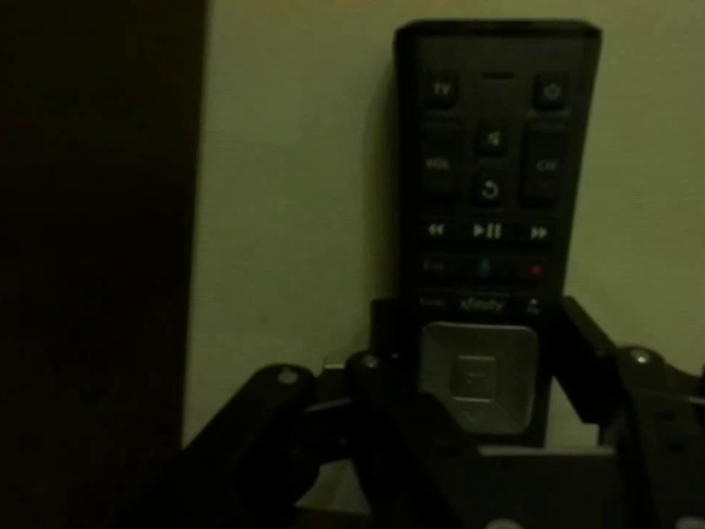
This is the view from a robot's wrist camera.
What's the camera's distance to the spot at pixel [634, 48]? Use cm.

14.7 cm

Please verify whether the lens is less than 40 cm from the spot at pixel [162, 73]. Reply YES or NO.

YES

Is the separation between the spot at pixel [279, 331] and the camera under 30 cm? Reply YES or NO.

YES

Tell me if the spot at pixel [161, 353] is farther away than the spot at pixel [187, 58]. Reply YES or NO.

YES

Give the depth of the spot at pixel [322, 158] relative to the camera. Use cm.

15.8 cm

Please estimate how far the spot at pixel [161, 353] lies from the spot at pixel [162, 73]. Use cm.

8.8 cm

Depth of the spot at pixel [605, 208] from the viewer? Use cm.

15.9 cm

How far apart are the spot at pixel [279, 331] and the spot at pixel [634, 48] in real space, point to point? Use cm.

13.4 cm

